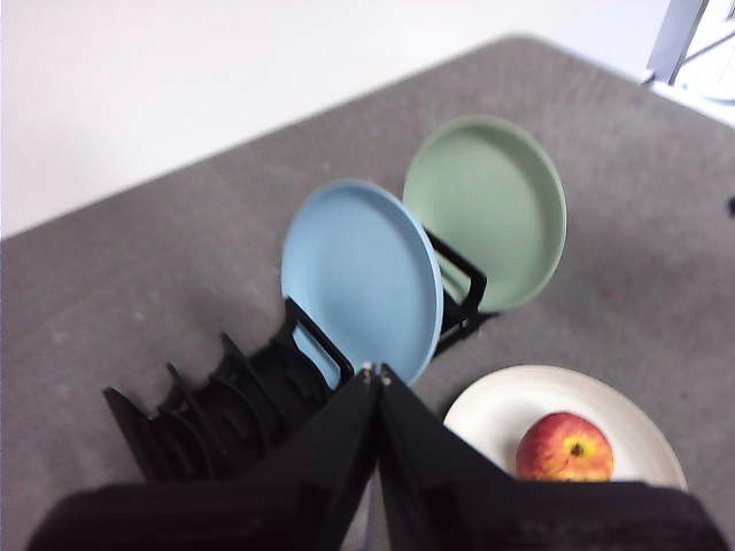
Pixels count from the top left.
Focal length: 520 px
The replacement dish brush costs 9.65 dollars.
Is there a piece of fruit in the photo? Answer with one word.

Yes

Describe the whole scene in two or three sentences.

A black rack stands on a dark grey surface, with a blue plate and a green plate held upright in it. Near it is a pale plate with a red and yellow apple on it. Dark gripper fingers reach in from the bottom of the view.

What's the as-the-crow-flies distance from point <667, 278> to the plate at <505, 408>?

Approximately 0.278 m.

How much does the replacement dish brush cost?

The replacement dish brush costs 9.65 dollars.

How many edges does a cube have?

A cube has 12 edges.

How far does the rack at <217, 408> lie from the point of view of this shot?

Approximately 0.493 m.

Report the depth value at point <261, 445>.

Approximately 0.460 m.

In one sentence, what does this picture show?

The picture shows a gripper above a grey surface with a black rack holding two coloured plates and an apple on another plate.

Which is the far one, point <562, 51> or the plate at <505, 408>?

Point <562, 51>.

